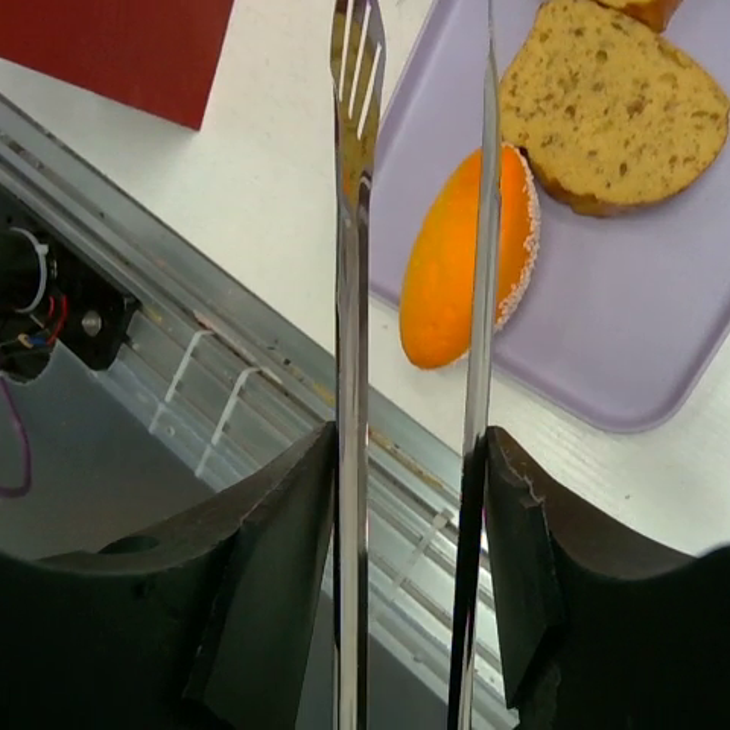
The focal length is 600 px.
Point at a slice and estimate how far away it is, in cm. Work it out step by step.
Pixel: (619, 120)
Edges: (514, 60), (702, 173)
Apparent size = √((702 − 514)² + (173 − 60)²) = 219 px
Real size ≈ 10.9 cm
Distance = focal length × real size / apparent size = 600 × 10.9 / 219 = 29.9 cm
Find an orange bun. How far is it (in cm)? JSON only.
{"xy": [440, 274], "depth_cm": 29.4}
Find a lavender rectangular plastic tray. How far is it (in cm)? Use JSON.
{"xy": [633, 303], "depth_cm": 30.8}
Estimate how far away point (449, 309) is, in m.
0.29
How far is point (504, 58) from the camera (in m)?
0.32
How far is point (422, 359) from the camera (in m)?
0.31
